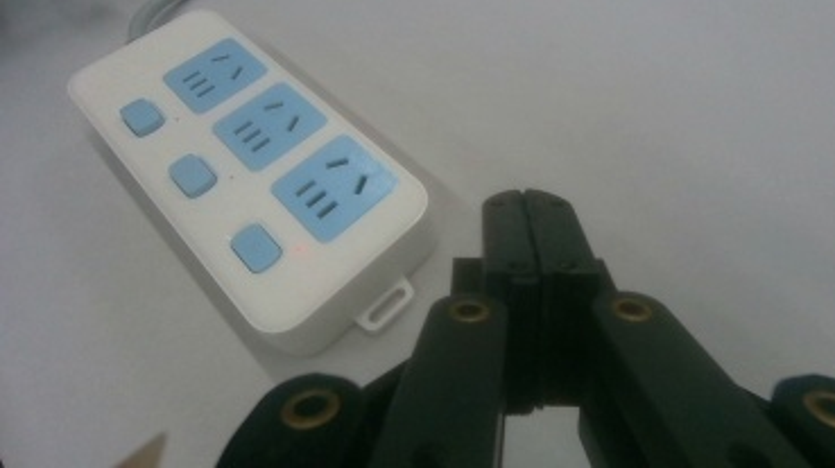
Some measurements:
how wide the power strip is in centimetres? Number only.

6.8

How far from the power strip @ 288,202 is the small blue square button @ 254,247 in centimetres? Number only.

1.9

